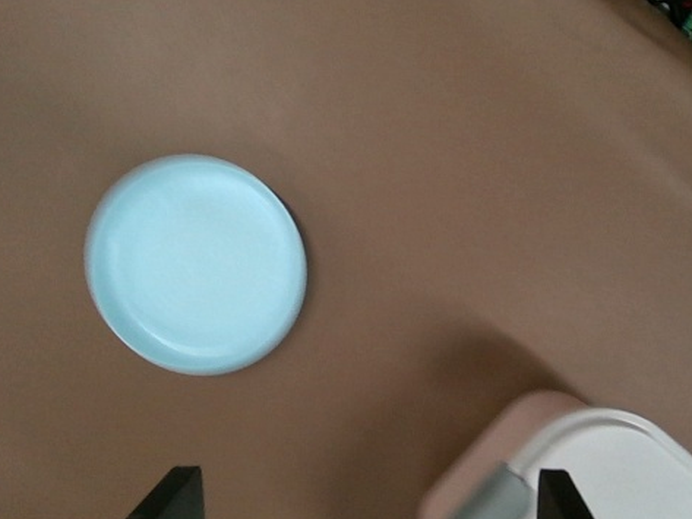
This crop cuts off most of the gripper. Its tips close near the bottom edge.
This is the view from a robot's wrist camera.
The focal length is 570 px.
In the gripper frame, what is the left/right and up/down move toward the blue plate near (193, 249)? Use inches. The gripper should go 7.0 in left and 2.5 in up.
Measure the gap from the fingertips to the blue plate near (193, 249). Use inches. 15.3 in away.
